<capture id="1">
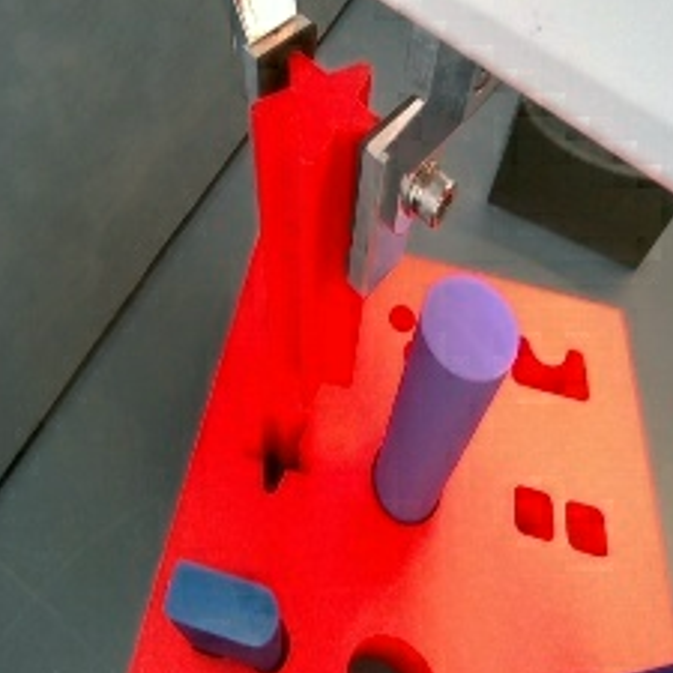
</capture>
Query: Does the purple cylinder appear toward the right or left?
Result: right
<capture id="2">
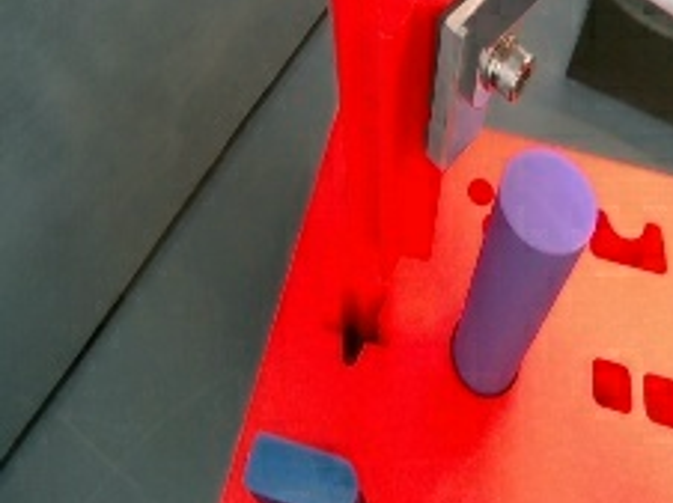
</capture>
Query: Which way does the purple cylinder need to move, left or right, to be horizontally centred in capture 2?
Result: left
